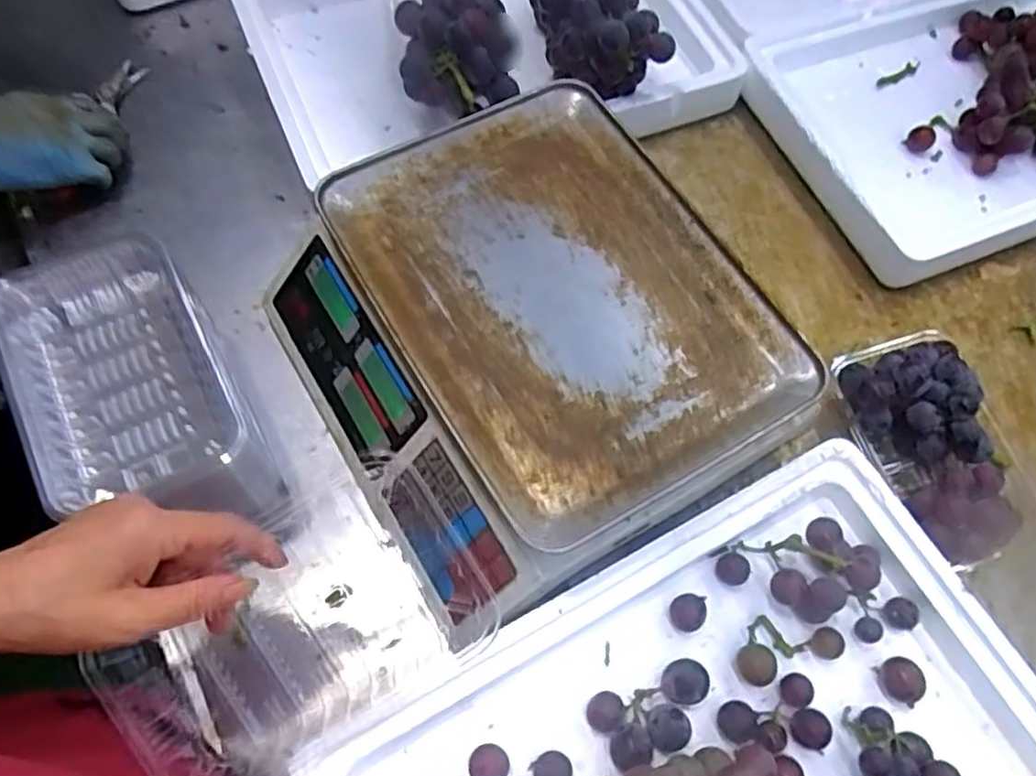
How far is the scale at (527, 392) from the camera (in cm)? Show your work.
Endpoints: (387, 150), (633, 539)
Real span ≈ 34.2 cm
Span in pixels = sqrt((633 - 387)^2 + (539 - 150)^2) = 460 px
Focal length ≈ 720 px
Depth = focal length * real span / span in pixels = 720 * 34.2 / 460 = 53.5 cm
